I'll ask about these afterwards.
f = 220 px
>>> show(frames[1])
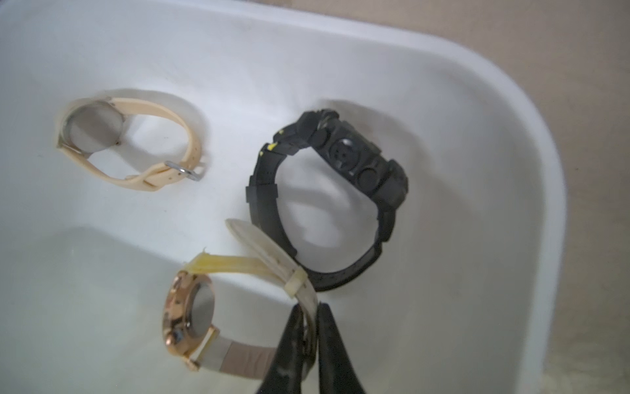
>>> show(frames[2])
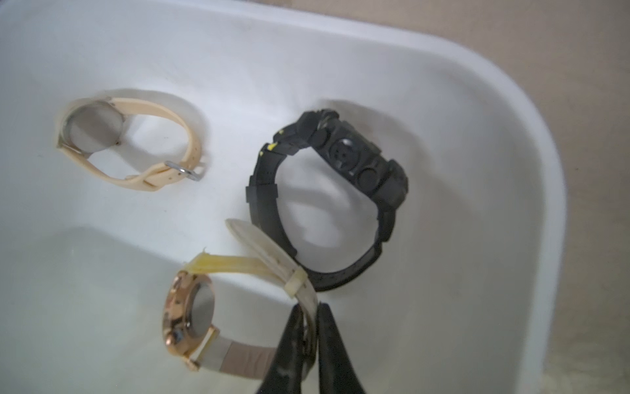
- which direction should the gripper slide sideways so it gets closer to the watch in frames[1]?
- left
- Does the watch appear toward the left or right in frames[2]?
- left
